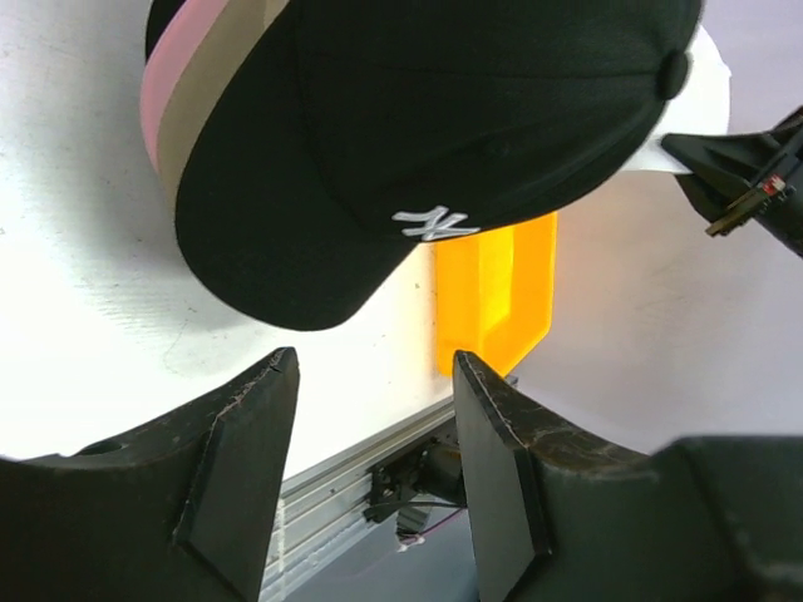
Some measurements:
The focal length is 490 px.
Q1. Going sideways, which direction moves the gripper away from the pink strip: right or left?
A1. Right.

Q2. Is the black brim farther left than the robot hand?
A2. Yes.

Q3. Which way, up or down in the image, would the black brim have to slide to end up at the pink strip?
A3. Up.

